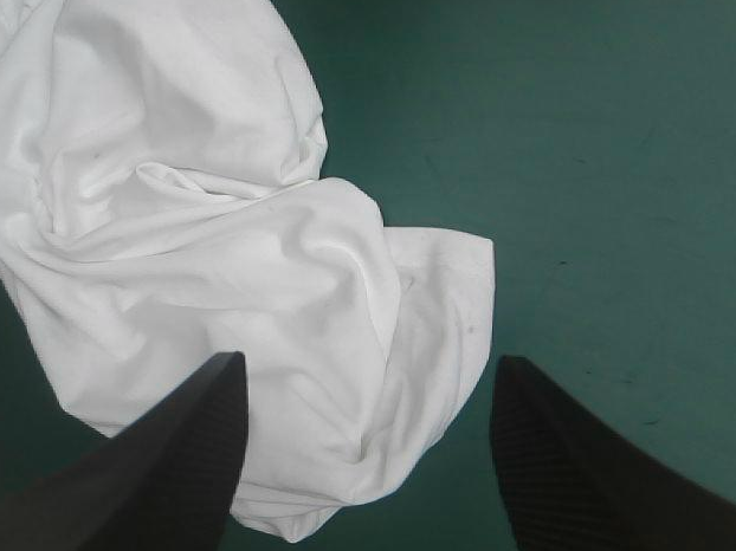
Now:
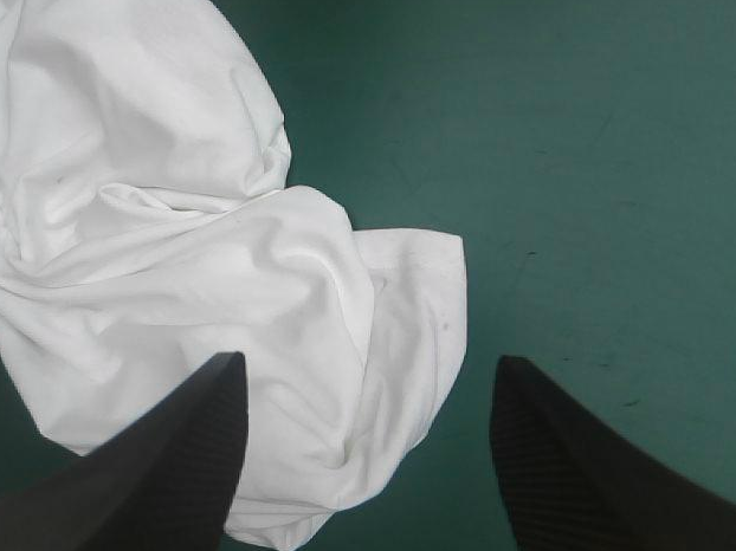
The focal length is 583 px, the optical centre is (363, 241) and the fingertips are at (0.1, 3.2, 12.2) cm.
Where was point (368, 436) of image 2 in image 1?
[386, 433]
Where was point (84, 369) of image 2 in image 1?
[107, 346]
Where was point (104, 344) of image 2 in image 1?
[129, 322]
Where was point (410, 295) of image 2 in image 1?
[437, 295]
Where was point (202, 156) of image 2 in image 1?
[241, 142]
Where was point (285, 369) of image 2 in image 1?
[308, 360]
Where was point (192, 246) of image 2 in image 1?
[223, 230]
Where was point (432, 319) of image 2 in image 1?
[458, 321]
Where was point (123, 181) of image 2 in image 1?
[160, 161]
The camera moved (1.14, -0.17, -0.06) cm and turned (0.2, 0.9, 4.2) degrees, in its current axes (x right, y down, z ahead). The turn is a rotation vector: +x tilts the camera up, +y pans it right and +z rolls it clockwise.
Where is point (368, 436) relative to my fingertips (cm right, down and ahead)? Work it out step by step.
Match in image 1: (386, 433)
Lens distortion: small
Corrected for the turn = (386, 433) rotated by (-0.2, -0.9, -4.2) degrees = (391, 433)
Disparity in x = 391 − 368 = 23 px
Pixels from centre = 391 − 363 = 28 px
Depth = (focal length × move right − pixels from centre × move ahead) ÷ disparity = (583 × 1.14 − 28 × (-0.06)) ÷ 23 = (664.62 − (-1.68)) ÷ 23 = 666.3 ÷ 23 = 29.0 cm
Right of the camera = (x − centre x) × depth ÷ focal length = (368 − 363) × 29.0 ÷ 583 = 0.2 cm
Down from the camera = (y − centre y) × depth ÷ focal length = (436 − 241) × 29.0 ÷ 583 = 9.7 cm
Offset = (right, down, depth) − fingertips = (0.2, 9.7, 29.0) − (0.1, 3.2, 12.2) = (0.1, 6.5, 16.8) cm
Between the fingers? no
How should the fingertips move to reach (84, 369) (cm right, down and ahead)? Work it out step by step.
Match in image 1: (107, 346)
Lens distortion: small
Corrected for the turn = (107, 346) rotated by (-0.2, -0.9, -4.2) degrees = (104, 368)
Disparity in x = 104 − 84 = 20 px
Pixels from centre = 104 − 363 = -259 px
Depth = (focal length × move right − pixels from centre × move ahead) ÷ disparity = (583 × 1.14 − (-259) × (-0.06)) ÷ 20 = (664.62 − 15.54) ÷ 20 = 649.08 ÷ 20 = 32.5 cm
Right of the camera ≈ -15.3 cm
Down from the camera ≈ 7.0 cm
Offset = (right, down, depth) − fingertips = (-15.3, 7.0, 32.5) − (0.1, 3.2, 12.2) = (-15.4, 3.8, 20.3) cm
Between the fingers? no
